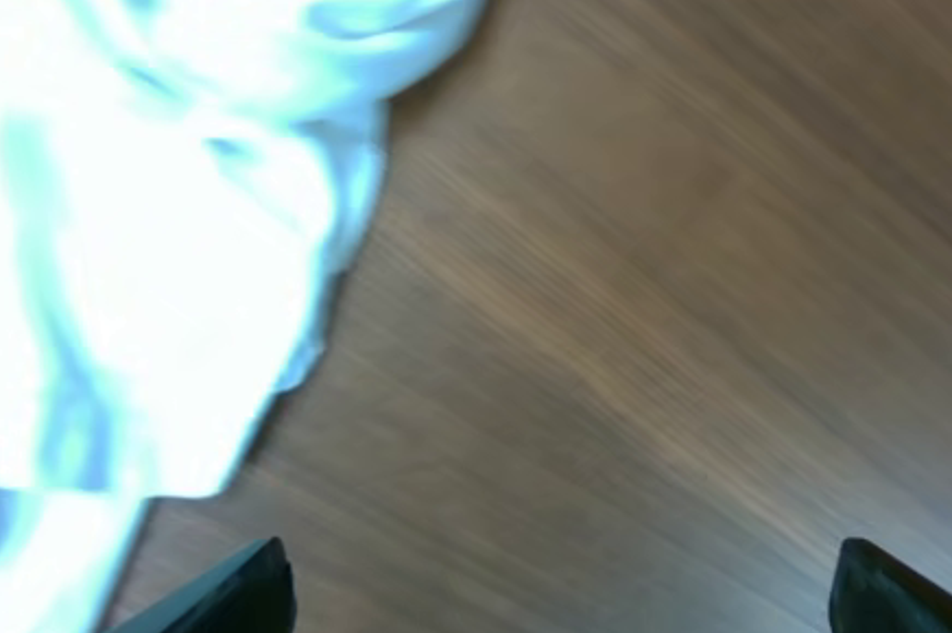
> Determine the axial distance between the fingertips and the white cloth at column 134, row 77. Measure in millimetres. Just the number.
108
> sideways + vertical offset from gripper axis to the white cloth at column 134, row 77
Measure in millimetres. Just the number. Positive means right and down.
[-105, -51]
